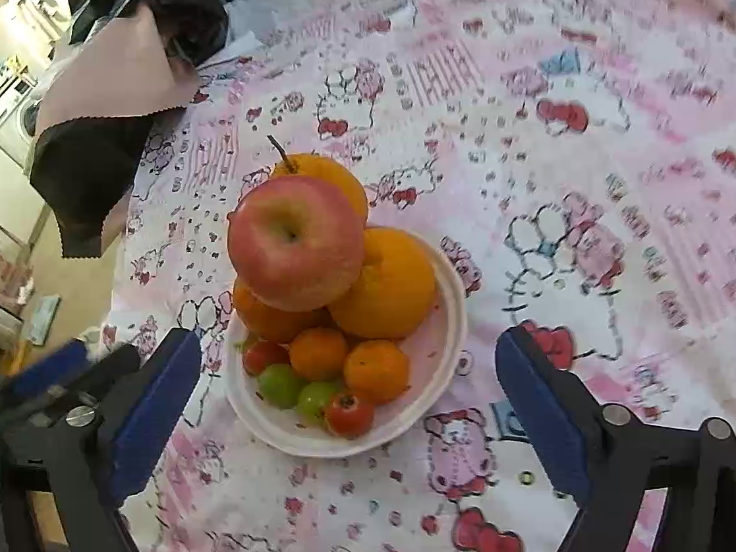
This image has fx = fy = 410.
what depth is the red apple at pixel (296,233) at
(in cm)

~22.7 cm

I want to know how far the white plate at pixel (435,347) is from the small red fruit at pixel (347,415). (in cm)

~8.1 cm

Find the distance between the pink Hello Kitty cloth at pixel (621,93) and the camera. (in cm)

~31.8 cm

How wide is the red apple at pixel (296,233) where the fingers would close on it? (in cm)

~7.6 cm

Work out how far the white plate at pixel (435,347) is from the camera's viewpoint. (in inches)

~10.8 in

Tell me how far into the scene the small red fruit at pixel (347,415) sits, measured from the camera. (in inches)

~9.2 in

